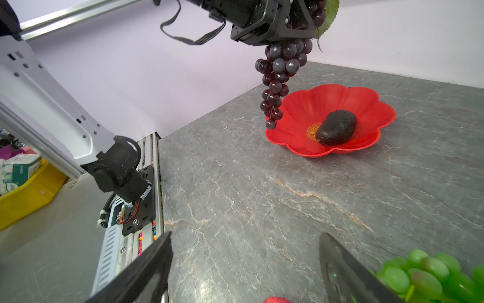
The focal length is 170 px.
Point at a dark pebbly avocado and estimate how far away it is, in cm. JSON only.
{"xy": [335, 131], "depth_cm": 32.2}
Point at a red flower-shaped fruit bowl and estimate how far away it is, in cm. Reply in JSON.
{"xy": [306, 106], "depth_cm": 46.1}
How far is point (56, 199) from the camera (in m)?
0.558
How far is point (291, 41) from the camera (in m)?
0.223
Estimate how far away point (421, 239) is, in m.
0.215
